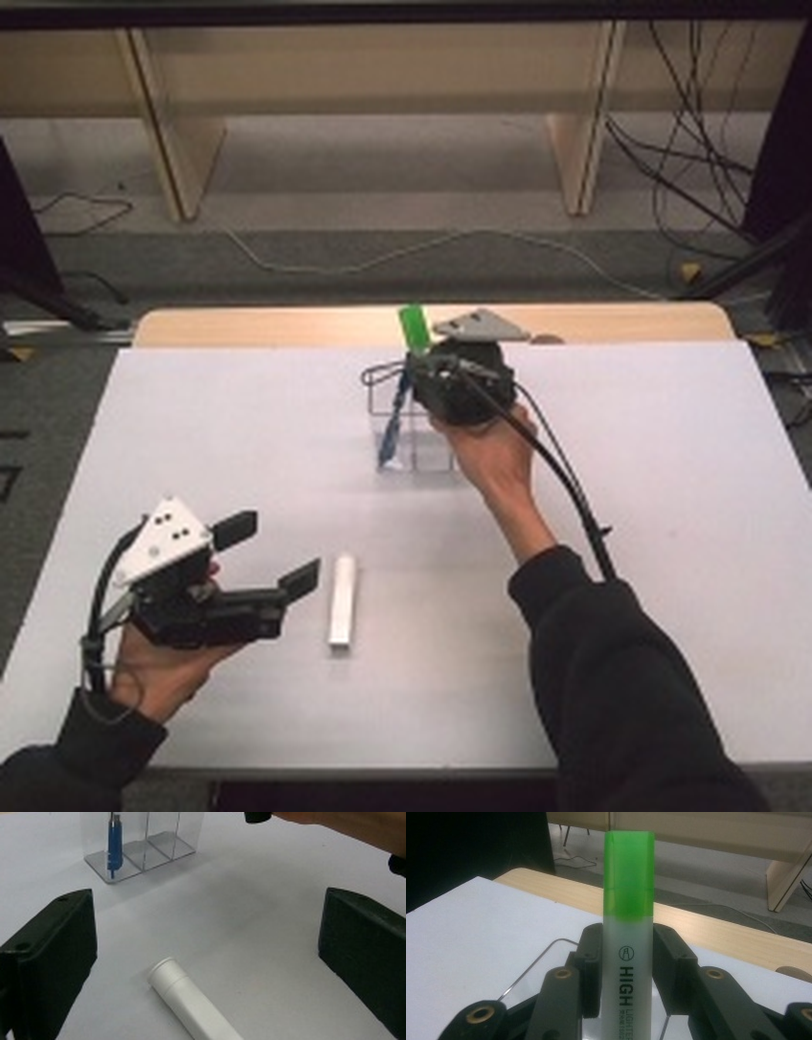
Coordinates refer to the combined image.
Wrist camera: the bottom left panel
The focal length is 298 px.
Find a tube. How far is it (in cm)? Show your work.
Location: (192, 1003)
Endpoints: (183, 1023), (209, 1000)
Span in the image = sqrt((209 - 183)^2 + (1023 - 1000)^2) = 35 px
Physical span ≈ 2.2 cm
Depth = focal length * physical span / span in the image = 298 * 2.2 / 35 = 18.7 cm
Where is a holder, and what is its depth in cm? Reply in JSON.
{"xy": [169, 822], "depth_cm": 30.8}
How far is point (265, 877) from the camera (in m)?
0.36
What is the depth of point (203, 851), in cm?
38.1
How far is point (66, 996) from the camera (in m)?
0.07
